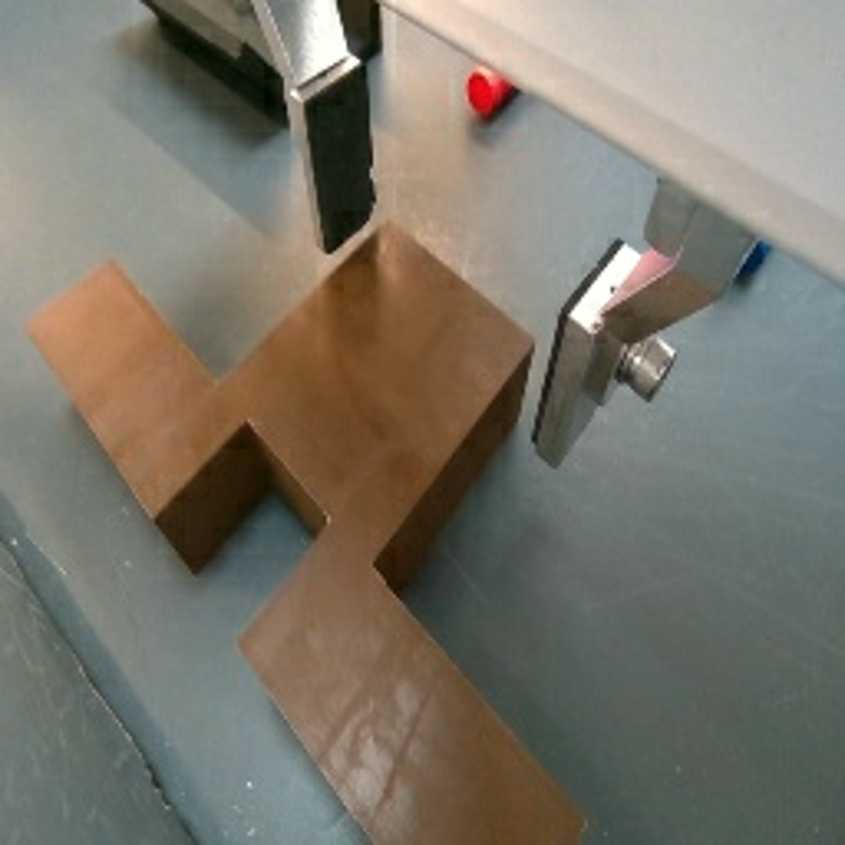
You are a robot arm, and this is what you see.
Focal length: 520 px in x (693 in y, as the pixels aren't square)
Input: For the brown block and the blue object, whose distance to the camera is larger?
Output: the blue object
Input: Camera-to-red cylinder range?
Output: 23.5 centimeters
